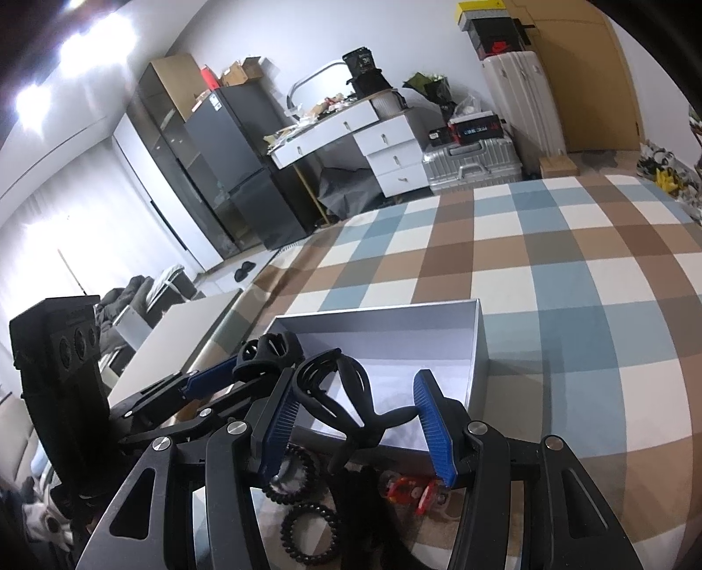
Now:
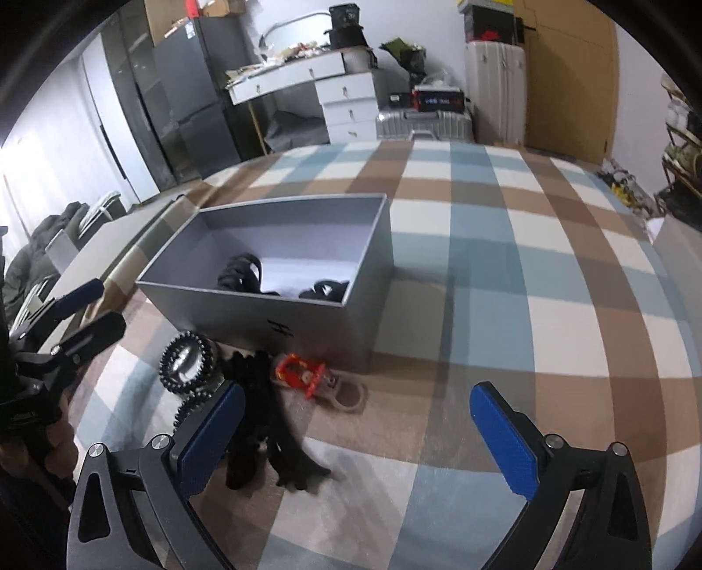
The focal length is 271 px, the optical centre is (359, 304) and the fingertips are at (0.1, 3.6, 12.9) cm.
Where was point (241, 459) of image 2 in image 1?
[356, 561]
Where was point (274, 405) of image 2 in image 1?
[386, 517]
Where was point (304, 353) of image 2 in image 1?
[413, 472]
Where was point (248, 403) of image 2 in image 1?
[359, 513]
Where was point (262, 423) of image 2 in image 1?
[374, 531]
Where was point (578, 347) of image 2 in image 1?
[666, 411]
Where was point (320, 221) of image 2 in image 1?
[413, 327]
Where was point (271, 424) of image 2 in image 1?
[384, 536]
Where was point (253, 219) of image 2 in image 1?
[341, 325]
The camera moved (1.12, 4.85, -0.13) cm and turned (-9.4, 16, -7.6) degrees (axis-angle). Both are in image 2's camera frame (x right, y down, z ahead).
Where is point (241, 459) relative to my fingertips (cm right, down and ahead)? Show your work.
Same point in image 1: (356, 561)
Lens distortion: too large to triangulate
Depth by eye ≈ 12.2 cm
Right of the camera ≈ -6.5 cm
Down from the camera ≈ 8.6 cm
Offset = (right, down, depth) − fingertips = (-6.5, 8.6, 12.2) − (0.1, 3.6, 12.9) = (-6.6, 5.0, -0.7) cm
Would the fingertips close on that exact spot? no
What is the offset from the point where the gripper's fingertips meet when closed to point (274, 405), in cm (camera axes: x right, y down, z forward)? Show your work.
Same point in image 1: (386, 517)
Lens distortion: too large to triangulate
Depth by eye ≈ 14.4 cm
Right of the camera ≈ -4.9 cm
Down from the camera ≈ 5.8 cm
Offset = (right, down, depth) − fingertips = (-4.9, 5.8, 14.4) − (0.1, 3.6, 12.9) = (-5.0, 2.2, 1.5) cm
Would the fingertips close on that exact spot? no
